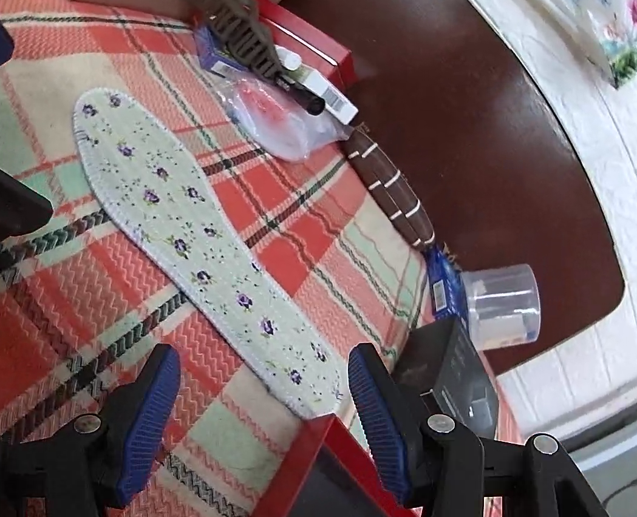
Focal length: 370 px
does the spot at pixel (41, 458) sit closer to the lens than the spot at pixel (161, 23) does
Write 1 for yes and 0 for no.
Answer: 1
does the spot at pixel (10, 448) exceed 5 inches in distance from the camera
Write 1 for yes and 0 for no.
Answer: 0
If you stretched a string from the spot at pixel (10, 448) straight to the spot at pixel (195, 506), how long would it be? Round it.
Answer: Around 3 inches, point to point.
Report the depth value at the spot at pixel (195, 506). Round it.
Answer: Looks like 4 inches.
